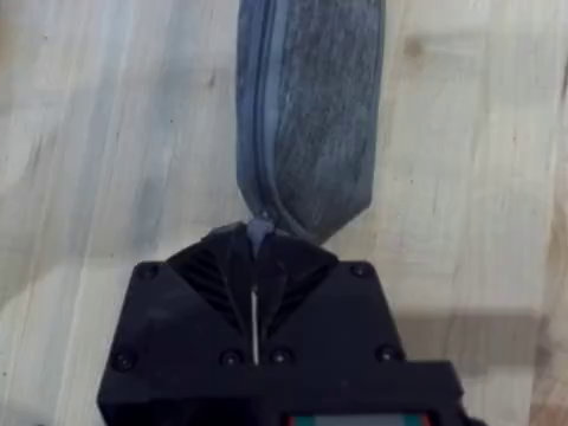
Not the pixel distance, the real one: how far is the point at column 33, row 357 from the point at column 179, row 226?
That's roughly 5 in.

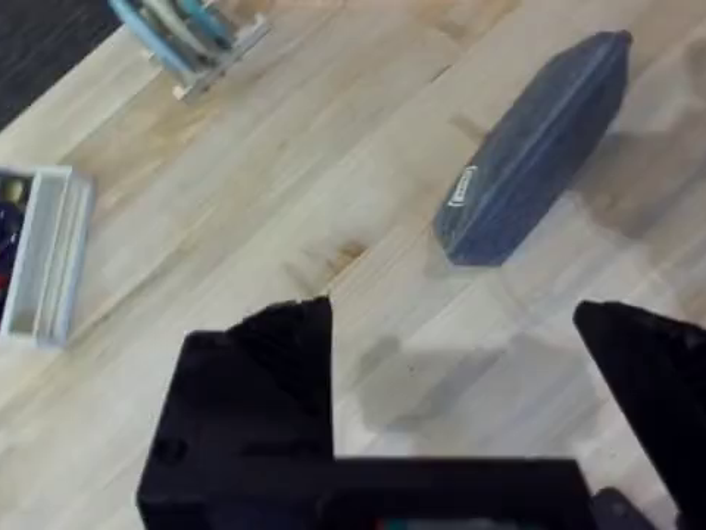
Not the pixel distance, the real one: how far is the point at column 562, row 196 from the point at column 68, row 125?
That's roughly 21 in.

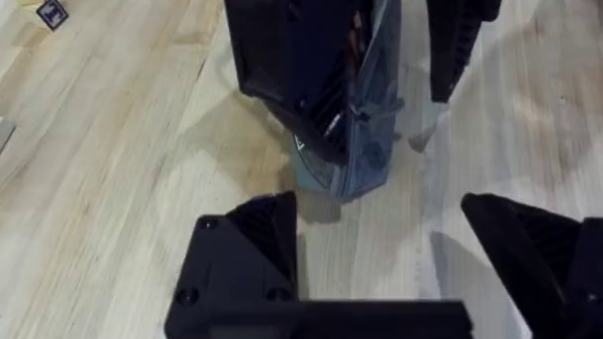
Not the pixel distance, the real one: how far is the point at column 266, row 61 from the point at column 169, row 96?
That's roughly 10 in.

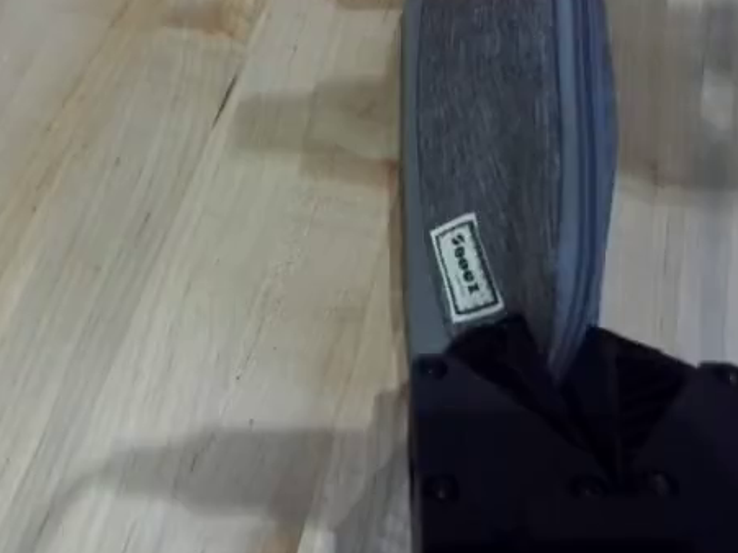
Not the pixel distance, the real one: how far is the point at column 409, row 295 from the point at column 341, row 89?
That's roughly 5 in.

